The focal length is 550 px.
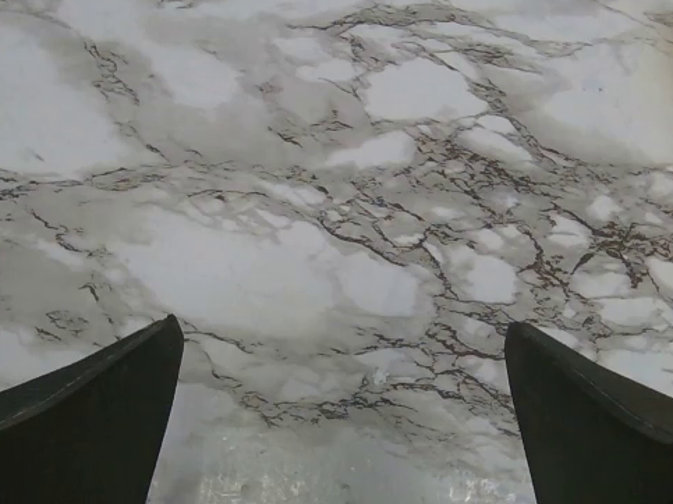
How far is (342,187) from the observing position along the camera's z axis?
8.93 inches

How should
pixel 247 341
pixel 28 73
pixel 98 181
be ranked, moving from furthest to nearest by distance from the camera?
pixel 28 73 → pixel 98 181 → pixel 247 341

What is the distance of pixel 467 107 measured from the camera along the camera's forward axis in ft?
0.84

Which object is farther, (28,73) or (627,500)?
(28,73)

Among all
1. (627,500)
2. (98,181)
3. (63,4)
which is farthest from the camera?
(63,4)

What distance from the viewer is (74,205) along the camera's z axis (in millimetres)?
211

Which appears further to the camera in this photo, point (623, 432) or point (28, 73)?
point (28, 73)

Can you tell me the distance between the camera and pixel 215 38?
25.9 cm

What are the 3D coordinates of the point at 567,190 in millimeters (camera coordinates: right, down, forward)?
(103, -28, 238)

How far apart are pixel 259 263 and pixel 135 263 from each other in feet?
0.15

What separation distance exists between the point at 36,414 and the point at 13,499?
0.040ft

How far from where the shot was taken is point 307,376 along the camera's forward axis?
188 mm

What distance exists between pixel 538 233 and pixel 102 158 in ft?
0.59

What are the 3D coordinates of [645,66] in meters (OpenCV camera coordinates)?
(0.166, -0.100, 0.284)

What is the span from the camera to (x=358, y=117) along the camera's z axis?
245mm

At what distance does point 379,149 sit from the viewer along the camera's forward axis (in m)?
0.24

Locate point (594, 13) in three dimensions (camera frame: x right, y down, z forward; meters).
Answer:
(0.145, -0.134, 0.300)

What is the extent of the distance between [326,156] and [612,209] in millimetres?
128

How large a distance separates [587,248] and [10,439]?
21.2cm

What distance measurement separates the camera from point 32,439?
0.279ft

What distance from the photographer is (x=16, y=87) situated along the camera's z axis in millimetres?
234

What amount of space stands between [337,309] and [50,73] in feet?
0.53

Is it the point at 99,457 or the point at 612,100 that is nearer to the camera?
the point at 99,457
